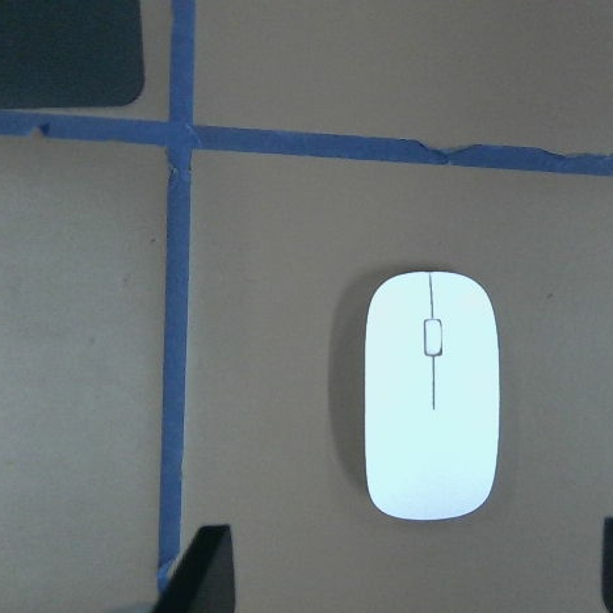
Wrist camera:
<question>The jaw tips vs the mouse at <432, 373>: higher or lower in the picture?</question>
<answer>lower</answer>
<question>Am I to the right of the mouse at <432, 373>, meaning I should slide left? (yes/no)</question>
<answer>no</answer>
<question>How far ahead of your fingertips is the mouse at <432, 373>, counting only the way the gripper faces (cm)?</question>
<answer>roughly 9.0 cm</answer>
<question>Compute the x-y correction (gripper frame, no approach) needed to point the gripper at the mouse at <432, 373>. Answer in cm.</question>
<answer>right: 1.3 cm / up: 2.6 cm</answer>
